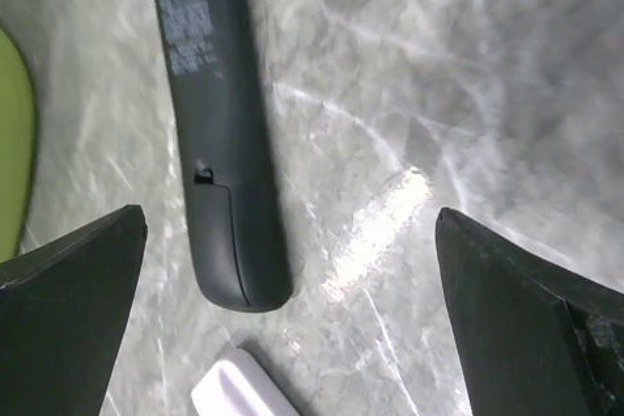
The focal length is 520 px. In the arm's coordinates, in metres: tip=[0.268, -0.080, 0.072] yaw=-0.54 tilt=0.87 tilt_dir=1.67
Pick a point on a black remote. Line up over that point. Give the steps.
Black remote: at (237, 236)
Spot straight below the gripper: (386, 175)
Offset right in the image ~ -0.060 m
Offset up in the image ~ -0.032 m
Image right, in the arm's axes = (cos(yaw), sin(yaw)) = (cos(-0.54), sin(-0.54)) = (0.858, -0.514)
Image up, in the arm's axes = (-sin(yaw), cos(yaw)) = (0.514, 0.858)
Move = offset right * image right + offset up * image up = -0.060 * (0.858, -0.514) + (-0.032) * (0.514, 0.858) = (-0.068, 0.003) m
New position = tip + move = (0.268, -0.080) + (-0.068, 0.003) = (0.200, -0.077) m
Distance to move = sqrt((-0.068)**2 + 0.003**2) = 0.068 m
Lined up before the move (within 0.02 m)? 0.068 >= 0.02, so no
